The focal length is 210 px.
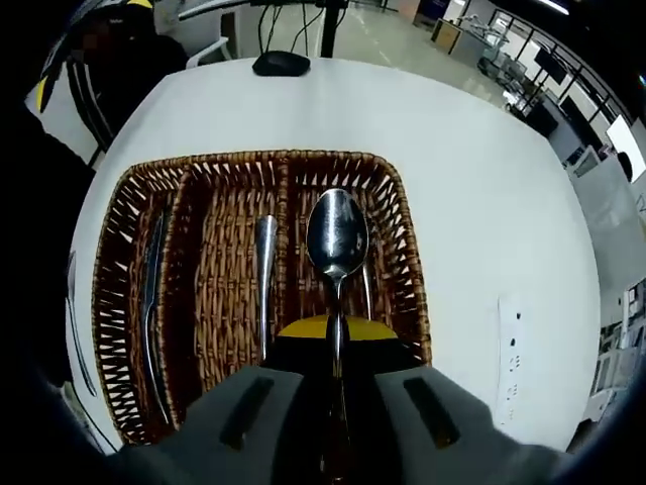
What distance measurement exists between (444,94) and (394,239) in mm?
375

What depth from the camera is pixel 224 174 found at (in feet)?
0.510

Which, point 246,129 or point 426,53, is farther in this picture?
point 426,53

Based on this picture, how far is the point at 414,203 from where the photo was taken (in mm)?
203

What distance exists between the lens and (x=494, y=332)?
0.503 ft

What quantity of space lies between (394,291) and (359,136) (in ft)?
0.568

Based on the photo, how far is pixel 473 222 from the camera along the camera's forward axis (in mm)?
205

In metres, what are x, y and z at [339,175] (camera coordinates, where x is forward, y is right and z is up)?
(0.169, 0.004, 0.040)

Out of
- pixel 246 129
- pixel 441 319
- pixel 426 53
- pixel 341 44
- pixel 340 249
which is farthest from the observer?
pixel 426 53

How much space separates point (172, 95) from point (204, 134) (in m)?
0.189

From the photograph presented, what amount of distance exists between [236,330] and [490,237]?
0.883 feet

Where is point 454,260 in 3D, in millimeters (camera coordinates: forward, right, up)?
(182, 117, -34)

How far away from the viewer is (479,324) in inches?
6.17

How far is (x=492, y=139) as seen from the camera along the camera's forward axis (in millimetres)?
296

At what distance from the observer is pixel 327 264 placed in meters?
0.134

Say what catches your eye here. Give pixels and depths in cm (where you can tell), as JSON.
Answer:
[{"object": "spoon", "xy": [336, 234], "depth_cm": 13.9}, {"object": "wicker tray", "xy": [121, 228]}]

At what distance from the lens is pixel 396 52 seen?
2476 millimetres

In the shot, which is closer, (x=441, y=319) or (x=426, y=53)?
(x=441, y=319)
